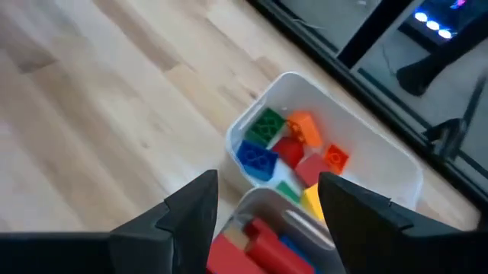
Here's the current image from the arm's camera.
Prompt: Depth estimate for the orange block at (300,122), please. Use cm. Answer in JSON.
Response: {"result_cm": 30}

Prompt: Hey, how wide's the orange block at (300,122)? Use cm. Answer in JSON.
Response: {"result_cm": 3}

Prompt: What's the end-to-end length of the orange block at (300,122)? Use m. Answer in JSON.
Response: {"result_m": 0.05}

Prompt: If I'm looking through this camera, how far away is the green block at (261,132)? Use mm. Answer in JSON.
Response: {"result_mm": 308}

